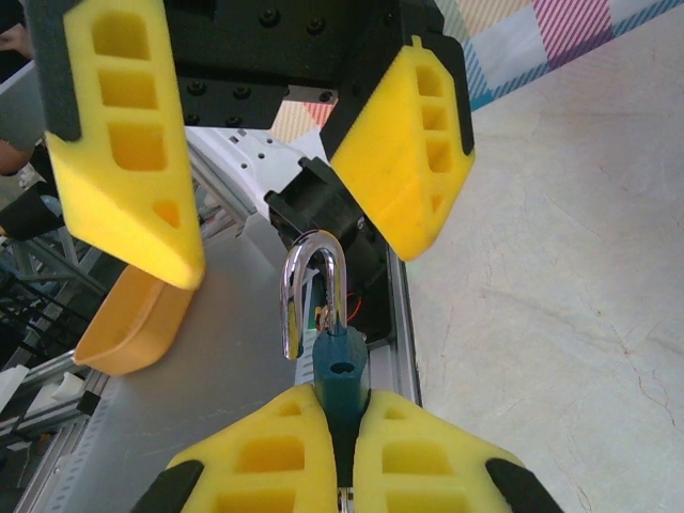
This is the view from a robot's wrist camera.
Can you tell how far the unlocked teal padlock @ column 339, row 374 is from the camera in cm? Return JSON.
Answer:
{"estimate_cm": 7.9}
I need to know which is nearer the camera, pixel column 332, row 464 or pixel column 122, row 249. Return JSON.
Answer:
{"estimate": "pixel column 332, row 464"}
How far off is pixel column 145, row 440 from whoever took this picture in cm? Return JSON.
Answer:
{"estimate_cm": 50.4}
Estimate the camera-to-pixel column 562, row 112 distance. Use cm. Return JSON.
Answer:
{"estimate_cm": 49.3}
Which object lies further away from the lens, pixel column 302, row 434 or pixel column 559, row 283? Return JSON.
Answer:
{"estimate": "pixel column 559, row 283"}
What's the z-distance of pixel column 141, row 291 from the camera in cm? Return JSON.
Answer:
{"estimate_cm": 76.4}
